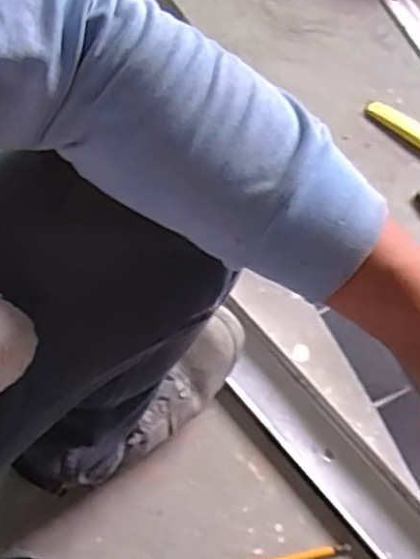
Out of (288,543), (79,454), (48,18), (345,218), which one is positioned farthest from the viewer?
(288,543)

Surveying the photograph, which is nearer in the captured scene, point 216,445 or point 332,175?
point 332,175

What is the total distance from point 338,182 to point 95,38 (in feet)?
0.439

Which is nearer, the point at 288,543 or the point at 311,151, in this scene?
the point at 311,151

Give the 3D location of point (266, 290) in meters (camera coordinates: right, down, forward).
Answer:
(0.071, 0.013, 0.864)

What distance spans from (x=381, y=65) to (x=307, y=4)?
159 millimetres

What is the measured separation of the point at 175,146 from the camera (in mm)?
312

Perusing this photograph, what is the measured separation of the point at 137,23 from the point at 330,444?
0.625m

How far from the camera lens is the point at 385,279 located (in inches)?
12.58

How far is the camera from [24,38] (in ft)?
0.921

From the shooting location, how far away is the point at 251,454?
0.800 metres

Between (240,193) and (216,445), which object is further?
(216,445)

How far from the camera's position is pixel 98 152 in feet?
1.089

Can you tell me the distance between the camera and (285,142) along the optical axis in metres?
0.318

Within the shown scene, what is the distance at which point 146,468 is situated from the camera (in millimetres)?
793

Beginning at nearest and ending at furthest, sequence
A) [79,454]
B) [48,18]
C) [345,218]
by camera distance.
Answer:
[48,18]
[345,218]
[79,454]

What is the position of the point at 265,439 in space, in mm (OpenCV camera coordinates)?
(63, 186, 804)

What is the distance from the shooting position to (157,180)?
1.078ft

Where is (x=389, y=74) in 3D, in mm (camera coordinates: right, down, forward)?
(260, -300, 982)

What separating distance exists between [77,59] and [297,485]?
614 millimetres

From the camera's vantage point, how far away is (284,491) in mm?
789

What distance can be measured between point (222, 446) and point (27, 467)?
24.1 centimetres

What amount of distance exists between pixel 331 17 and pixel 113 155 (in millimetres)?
801
